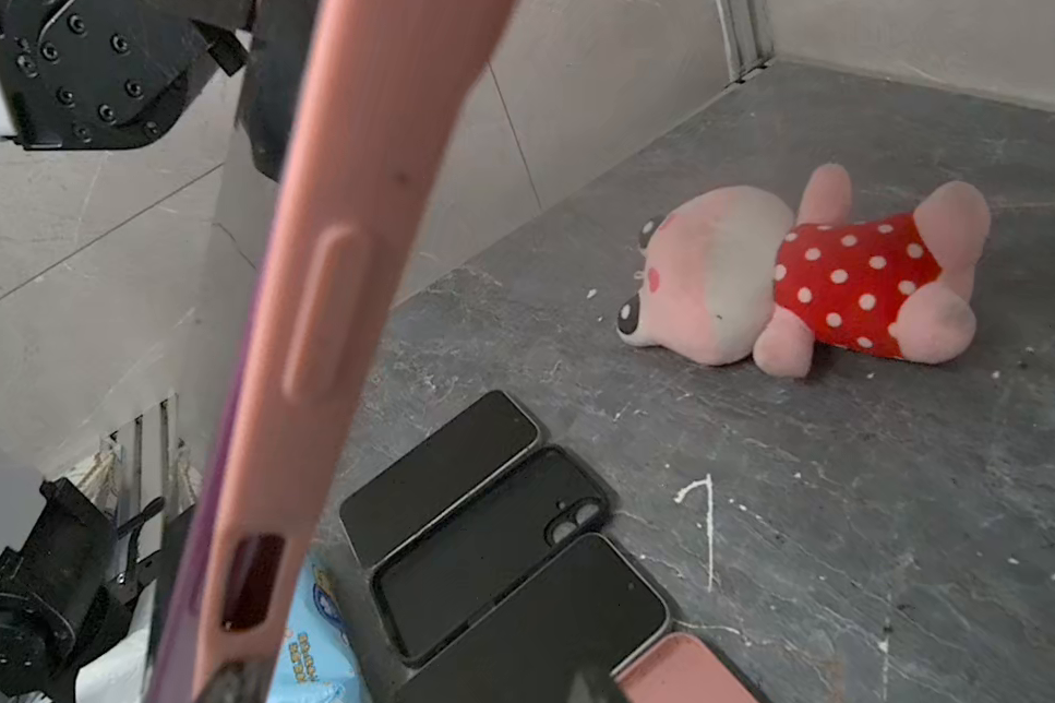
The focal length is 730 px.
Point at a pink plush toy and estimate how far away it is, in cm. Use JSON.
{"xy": [758, 281], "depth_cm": 44.2}
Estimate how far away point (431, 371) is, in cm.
61.6
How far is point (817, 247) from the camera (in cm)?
43.1
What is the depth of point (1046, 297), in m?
0.42
